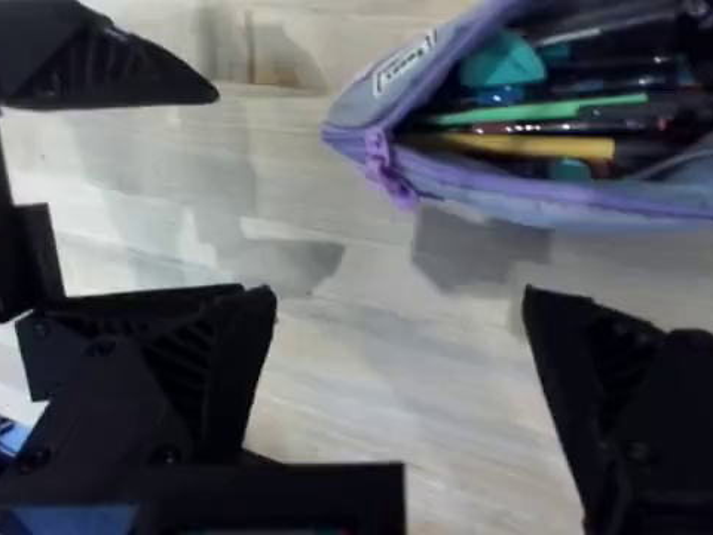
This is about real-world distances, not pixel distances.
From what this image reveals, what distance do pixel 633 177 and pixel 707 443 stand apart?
0.17 metres

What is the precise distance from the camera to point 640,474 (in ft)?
0.29

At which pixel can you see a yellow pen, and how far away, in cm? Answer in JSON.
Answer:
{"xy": [531, 146], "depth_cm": 26.5}

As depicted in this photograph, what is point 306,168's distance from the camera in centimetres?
36.8

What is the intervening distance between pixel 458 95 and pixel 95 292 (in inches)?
14.80

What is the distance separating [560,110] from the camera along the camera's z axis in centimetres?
25.4

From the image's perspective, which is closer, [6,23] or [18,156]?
[6,23]

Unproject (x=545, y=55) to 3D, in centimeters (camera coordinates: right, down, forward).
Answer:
(9.1, -10.2, 25.4)

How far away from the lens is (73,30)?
235 mm

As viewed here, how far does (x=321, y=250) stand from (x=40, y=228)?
164 millimetres

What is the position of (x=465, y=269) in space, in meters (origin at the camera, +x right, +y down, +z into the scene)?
(0.068, 0.001, 0.334)

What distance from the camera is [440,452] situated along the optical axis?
37.6cm

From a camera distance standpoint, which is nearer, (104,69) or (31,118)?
(104,69)

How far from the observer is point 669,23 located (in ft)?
0.76

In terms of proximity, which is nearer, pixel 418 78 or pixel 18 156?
pixel 418 78

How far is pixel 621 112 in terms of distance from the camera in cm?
24.3

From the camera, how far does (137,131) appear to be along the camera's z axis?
1.404 feet

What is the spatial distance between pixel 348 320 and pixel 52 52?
0.754ft
